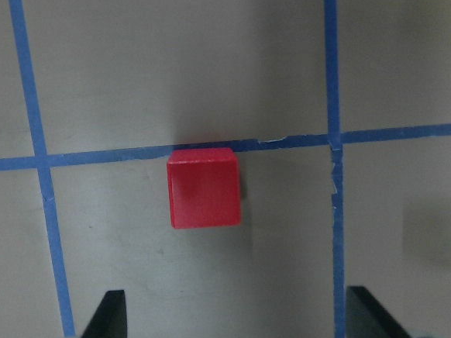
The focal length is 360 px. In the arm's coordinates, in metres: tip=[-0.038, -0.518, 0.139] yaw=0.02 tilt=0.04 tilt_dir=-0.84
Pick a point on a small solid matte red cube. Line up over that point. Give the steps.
Small solid matte red cube: pixel (204, 175)
Where the gripper would land: (219, 229)
Gap right in the image: about -0.010 m
Gap up in the image: about 0.039 m
Image right, in the arm's axes = (cos(yaw), sin(yaw)) = (cos(0.02), sin(0.02)) = (1.000, 0.020)
Image up, in the arm's axes = (-sin(yaw), cos(yaw)) = (-0.020, 1.000)
Move = gap right * image right + gap up * image up = -0.010 * (1.000, 0.020) + 0.039 * (-0.020, 1.000) = (-0.011, 0.039) m
New position = tip + move = (-0.038, -0.518) + (-0.011, 0.039) = (-0.049, -0.479) m
Distance to move = sqrt((-0.011)^2 + 0.039^2) = 0.041 m
Already lined up (within 0.02 m)? 0.041 >= 0.02, so no
